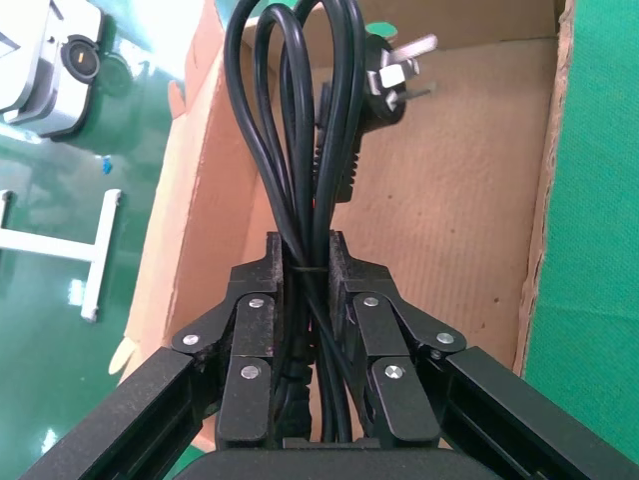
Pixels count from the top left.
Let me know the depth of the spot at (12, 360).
1.608 m.

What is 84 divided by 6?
It's 14.

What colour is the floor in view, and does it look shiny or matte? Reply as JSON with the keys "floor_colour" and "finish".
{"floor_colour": "green", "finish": "shiny"}

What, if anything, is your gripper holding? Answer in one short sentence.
It is holding a coiled black power cable with a plug.

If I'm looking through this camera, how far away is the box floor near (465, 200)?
0.238 m.

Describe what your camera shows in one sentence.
A black two-jaw gripper holds a bundled black power cable above an open cardboard box, with a green surface on the right and a shiny green floor on the left.

